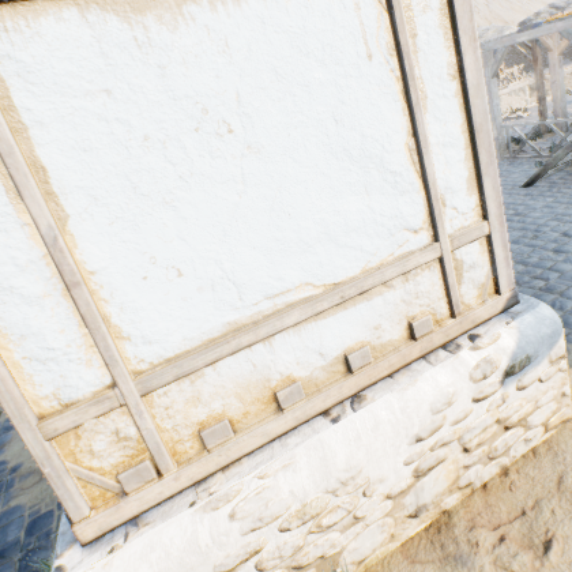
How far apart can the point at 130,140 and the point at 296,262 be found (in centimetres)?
102

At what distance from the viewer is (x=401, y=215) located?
2585mm

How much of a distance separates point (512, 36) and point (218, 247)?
10.3 meters

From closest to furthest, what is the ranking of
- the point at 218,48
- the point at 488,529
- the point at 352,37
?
the point at 218,48, the point at 352,37, the point at 488,529

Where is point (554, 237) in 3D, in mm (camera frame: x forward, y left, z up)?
(5928, -3963, 711)

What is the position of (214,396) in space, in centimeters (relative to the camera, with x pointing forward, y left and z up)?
(253, 37, -59)

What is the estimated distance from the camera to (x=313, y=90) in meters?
2.21

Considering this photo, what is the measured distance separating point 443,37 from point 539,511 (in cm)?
300

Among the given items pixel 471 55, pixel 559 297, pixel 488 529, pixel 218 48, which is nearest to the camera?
pixel 218 48

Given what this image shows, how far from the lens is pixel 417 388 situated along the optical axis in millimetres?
2697

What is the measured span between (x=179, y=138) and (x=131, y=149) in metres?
0.22

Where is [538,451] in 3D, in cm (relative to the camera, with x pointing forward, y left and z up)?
(311, -185, -119)

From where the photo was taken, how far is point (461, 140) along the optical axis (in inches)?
101

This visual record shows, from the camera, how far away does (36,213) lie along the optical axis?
1.98 m

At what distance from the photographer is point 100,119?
1973mm

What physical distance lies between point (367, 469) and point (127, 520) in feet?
4.26

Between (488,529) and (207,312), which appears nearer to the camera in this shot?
(207,312)

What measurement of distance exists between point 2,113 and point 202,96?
794 millimetres

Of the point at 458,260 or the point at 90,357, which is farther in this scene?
the point at 458,260

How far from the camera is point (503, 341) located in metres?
2.83

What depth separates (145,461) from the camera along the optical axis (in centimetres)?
246

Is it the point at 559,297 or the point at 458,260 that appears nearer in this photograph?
the point at 458,260

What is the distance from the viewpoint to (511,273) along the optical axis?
9.70 feet
